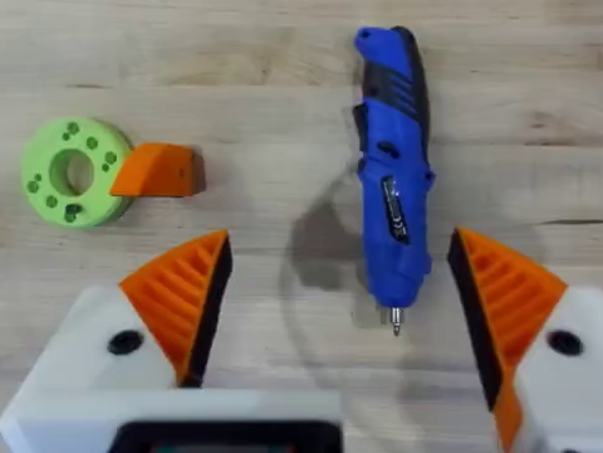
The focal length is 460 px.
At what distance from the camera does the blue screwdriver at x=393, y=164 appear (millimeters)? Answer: Around 318 millimeters
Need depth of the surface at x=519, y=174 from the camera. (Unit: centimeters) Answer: Around 34.5 centimeters
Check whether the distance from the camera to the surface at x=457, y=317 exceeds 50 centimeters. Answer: No
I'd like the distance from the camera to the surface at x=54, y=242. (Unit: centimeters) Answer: Around 40.2 centimeters
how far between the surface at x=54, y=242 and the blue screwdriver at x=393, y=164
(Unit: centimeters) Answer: Around 29.0 centimeters
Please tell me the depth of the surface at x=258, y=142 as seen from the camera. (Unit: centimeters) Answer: Around 37.2 centimeters
